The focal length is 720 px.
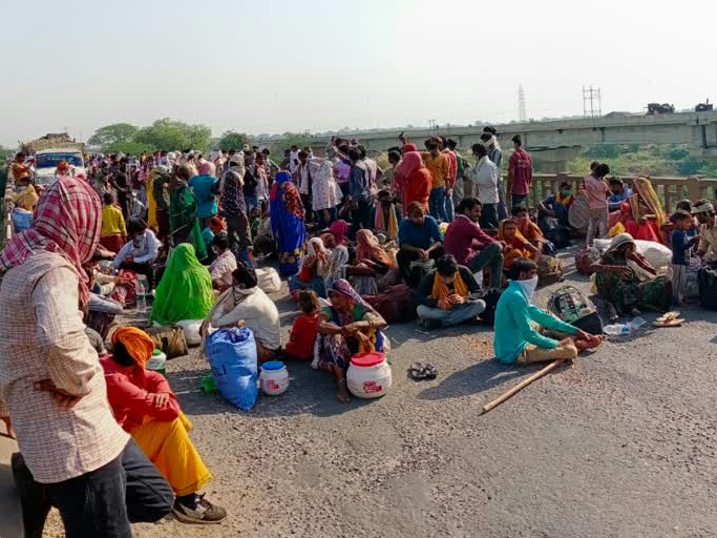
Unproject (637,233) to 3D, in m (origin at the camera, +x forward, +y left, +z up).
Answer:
(9.85, -3.83, 0.48)

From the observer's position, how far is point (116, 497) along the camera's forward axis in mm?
2861

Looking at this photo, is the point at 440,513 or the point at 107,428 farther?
the point at 440,513

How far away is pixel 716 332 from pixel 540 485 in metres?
3.72

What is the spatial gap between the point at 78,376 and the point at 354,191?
32.1ft

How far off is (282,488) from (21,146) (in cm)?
4066

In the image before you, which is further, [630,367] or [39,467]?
[630,367]

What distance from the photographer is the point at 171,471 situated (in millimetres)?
4262

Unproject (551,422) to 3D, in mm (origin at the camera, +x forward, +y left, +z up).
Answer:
(5381, -1449, -1153)

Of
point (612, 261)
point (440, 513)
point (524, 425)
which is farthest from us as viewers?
point (612, 261)

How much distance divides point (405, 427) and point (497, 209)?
664 centimetres

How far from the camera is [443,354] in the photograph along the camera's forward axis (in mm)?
7092

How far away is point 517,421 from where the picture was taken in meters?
5.45

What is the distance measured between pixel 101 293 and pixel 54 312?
21.0 feet

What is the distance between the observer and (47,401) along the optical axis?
8.77ft

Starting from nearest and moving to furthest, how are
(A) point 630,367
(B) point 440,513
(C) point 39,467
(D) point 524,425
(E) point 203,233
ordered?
(C) point 39,467 → (B) point 440,513 → (D) point 524,425 → (A) point 630,367 → (E) point 203,233

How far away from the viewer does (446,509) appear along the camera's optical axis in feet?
14.4

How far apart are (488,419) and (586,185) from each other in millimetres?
5969

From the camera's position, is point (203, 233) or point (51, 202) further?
point (203, 233)

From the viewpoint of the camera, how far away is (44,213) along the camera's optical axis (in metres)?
2.75

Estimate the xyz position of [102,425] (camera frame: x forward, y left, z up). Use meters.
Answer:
(2.84, 1.02, -0.62)

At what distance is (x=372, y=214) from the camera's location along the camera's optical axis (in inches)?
479

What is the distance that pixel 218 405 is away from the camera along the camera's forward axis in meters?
6.19
